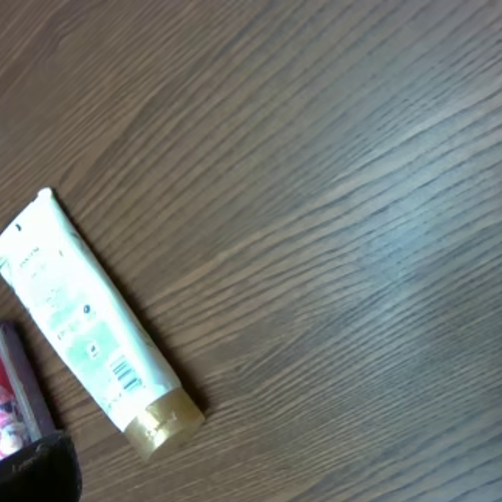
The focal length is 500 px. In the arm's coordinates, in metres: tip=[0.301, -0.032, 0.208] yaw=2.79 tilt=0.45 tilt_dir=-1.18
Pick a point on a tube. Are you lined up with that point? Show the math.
Tube: at (39, 254)
Spot straight below the gripper: (416, 299)
Error right in the picture ≈ -0.271 m
Error up in the picture ≈ 0.021 m
Picture right, in the arm's axes = (cos(yaw), sin(yaw)) = (cos(2.79), sin(2.79)) = (-0.939, 0.344)
Picture up, in the arm's axes = (-sin(yaw), cos(yaw)) = (-0.344, -0.939)
Move = error right × picture right + error up × picture up = -0.271 × (-0.939, 0.344) + 0.021 × (-0.344, -0.939) = (0.247, -0.113) m
Target = tip + move = (0.301, -0.032) + (0.247, -0.113) = (0.548, -0.145) m
Distance to move = √(0.247² + (-0.113)²) = 0.272 m
Lined up (within 0.02 m)? 0.272 ≥ 0.02, so no
